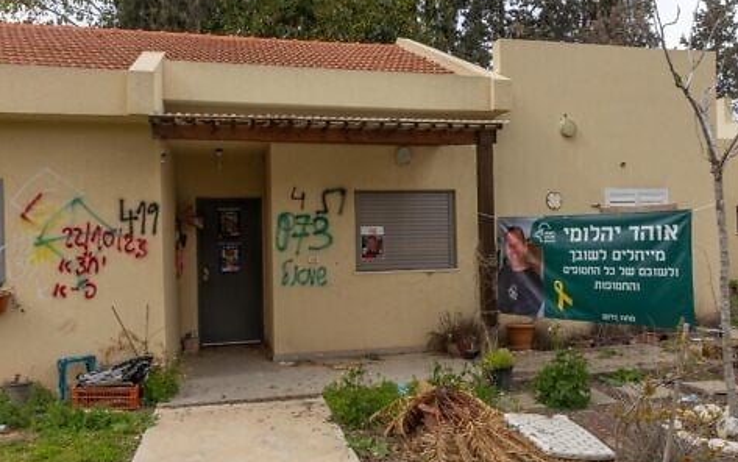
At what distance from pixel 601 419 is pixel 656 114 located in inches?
250

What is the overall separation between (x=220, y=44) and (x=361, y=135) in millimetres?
4616

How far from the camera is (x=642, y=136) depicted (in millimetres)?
11121

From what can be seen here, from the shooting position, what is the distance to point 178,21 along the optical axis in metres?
19.3

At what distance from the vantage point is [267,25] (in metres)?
21.2

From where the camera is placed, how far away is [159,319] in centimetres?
816

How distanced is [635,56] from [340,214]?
17.6 feet

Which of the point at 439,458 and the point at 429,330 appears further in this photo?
the point at 429,330

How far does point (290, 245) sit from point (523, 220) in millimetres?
3106

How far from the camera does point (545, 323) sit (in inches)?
412

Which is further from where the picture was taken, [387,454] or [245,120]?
[245,120]

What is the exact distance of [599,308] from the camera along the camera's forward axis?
7.32 meters

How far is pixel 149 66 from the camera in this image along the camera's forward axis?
814cm

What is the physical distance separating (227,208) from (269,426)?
5.05m

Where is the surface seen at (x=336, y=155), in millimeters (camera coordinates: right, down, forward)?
(-441, -1029, 9778)

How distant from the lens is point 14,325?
7864mm

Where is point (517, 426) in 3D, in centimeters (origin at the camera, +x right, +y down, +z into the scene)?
(127, 168, 606)

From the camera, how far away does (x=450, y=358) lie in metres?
9.45

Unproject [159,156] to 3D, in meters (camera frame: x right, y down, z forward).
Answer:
(-2.38, -0.84, 8.26)

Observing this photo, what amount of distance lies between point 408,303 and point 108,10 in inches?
674

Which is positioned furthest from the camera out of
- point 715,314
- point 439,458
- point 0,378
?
point 715,314

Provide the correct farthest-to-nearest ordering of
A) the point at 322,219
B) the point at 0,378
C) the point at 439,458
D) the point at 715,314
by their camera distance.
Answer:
the point at 715,314
the point at 322,219
the point at 0,378
the point at 439,458

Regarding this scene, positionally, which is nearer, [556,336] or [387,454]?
[387,454]
